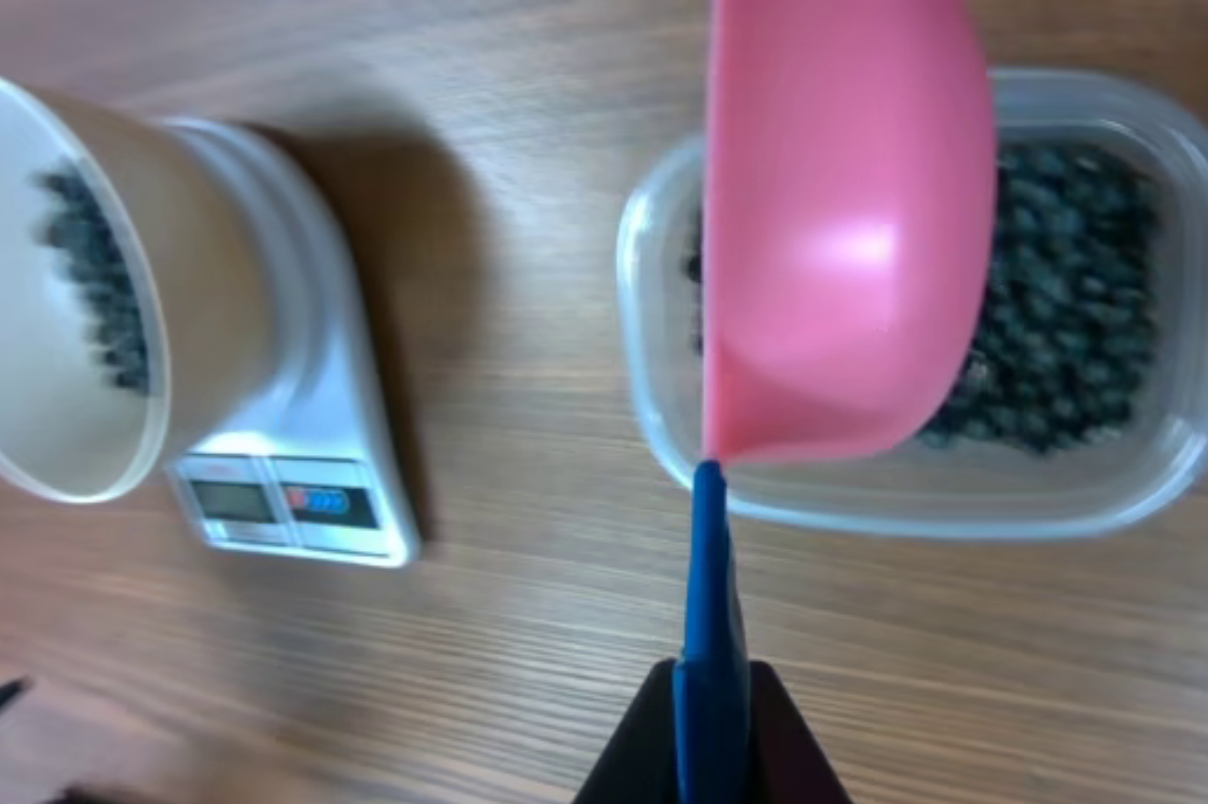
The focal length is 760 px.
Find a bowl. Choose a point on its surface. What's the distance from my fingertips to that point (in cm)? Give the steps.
Where the fingertips would meet: at (715, 697), depth ≈ 9.5 cm
Bowl: at (78, 435), depth ≈ 34.7 cm
Ahead = object depth - fingertip depth = 34.7 - 9.5 = 25.2 cm
Right of the fingertips ≈ -29.5 cm
Down from the fingertips ≈ -2.7 cm
Straight-line distance = √(ahead² + right² + down²) = √(25.2² + (-29.5)² + (-2.7)²) = 38.9 cm
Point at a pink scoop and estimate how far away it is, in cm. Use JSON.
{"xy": [851, 108], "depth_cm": 9.7}
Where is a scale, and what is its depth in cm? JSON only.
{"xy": [286, 482], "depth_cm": 38.7}
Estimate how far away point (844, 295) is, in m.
0.10
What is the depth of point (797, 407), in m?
0.11
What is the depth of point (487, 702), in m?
0.41
